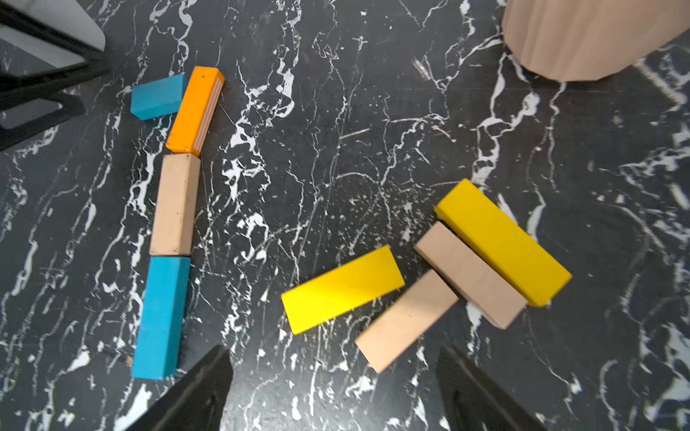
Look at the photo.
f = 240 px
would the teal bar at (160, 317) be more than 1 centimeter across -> Yes.
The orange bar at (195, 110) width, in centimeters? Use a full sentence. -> The span of the orange bar at (195, 110) from edge to edge is 3.1 centimeters.
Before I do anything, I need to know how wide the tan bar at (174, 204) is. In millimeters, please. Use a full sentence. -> The width across the tan bar at (174, 204) works out to 33 millimeters.
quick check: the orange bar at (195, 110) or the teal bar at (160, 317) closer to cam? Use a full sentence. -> Of the teal bar at (160, 317) and the orange bar at (195, 110), the one nearer the lens is the teal bar.
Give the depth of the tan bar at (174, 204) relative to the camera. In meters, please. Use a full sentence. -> The range from the camera to the tan bar at (174, 204) is 0.219 meters.
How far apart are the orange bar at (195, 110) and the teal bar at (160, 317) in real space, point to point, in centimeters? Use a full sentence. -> The Euclidean distance from the orange bar at (195, 110) to the teal bar at (160, 317) measures 18.1 centimeters.
